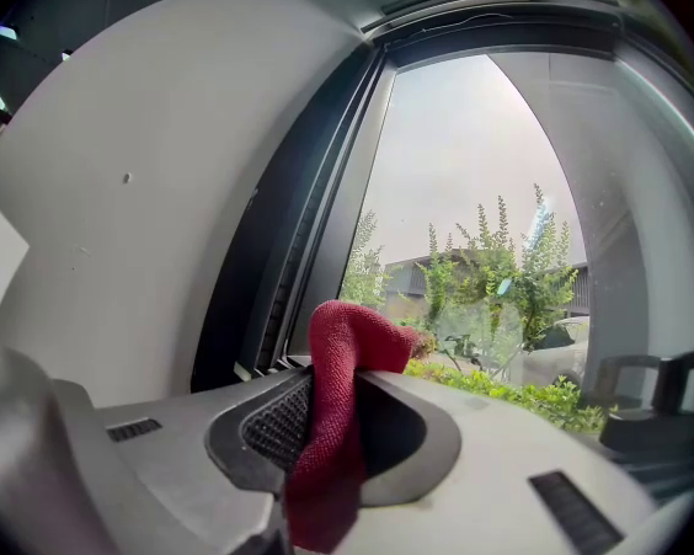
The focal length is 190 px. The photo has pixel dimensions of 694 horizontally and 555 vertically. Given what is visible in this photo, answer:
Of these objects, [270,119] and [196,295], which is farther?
[270,119]

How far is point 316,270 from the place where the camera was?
188 millimetres

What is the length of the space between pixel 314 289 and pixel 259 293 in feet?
0.181

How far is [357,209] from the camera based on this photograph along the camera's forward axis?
0.792 feet

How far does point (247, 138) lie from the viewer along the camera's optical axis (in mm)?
150

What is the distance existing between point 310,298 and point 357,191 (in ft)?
0.508

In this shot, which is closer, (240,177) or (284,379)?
(284,379)

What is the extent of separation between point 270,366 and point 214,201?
155 mm

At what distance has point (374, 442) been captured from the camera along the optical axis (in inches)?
2.85

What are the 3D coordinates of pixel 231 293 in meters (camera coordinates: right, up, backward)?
(-0.105, -0.014, -0.152)

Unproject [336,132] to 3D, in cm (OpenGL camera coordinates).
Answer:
(-1.1, 17.4, -19.0)

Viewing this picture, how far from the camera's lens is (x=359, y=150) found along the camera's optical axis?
0.771 feet

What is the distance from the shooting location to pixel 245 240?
160 millimetres

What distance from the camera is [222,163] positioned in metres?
0.135

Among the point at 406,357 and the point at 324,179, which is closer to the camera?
the point at 406,357

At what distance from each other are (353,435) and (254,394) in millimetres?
54

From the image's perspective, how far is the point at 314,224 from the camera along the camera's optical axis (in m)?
0.177

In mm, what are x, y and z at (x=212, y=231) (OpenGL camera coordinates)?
(-118, 41, -138)

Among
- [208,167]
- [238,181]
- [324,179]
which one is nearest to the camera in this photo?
[208,167]

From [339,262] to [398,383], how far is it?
157mm

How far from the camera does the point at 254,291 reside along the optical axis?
163 millimetres

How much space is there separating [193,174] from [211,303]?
0.114 metres

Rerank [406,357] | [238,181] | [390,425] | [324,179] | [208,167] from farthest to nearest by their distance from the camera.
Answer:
1. [324,179]
2. [238,181]
3. [208,167]
4. [406,357]
5. [390,425]
